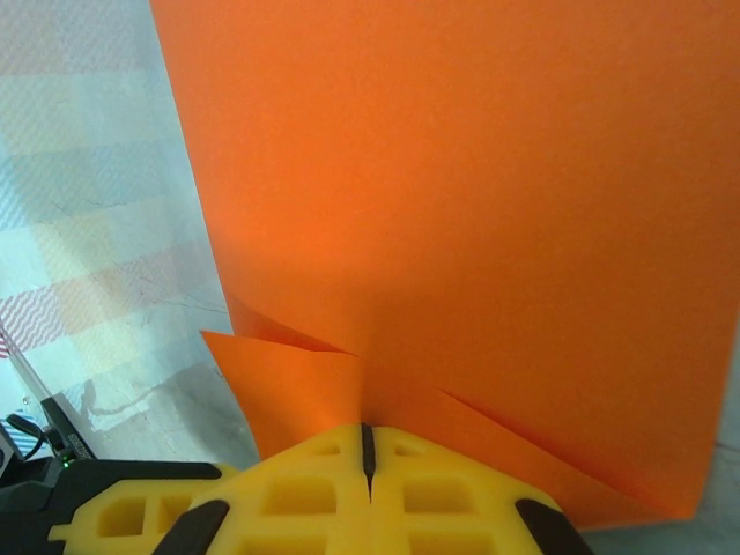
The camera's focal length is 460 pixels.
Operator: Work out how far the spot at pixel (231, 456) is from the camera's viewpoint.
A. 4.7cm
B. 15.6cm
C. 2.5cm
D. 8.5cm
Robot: B
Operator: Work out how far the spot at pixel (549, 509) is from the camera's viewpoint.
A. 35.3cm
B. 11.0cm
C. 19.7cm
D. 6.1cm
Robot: D
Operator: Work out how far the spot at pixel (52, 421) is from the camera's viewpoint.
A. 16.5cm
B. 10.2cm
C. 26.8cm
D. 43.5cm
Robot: D
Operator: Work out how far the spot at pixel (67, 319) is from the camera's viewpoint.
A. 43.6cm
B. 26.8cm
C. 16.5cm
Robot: B
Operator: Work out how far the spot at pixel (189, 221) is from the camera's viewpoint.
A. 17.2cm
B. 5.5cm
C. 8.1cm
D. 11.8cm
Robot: D
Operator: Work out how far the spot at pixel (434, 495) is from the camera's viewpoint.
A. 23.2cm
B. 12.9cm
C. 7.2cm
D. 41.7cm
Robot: C
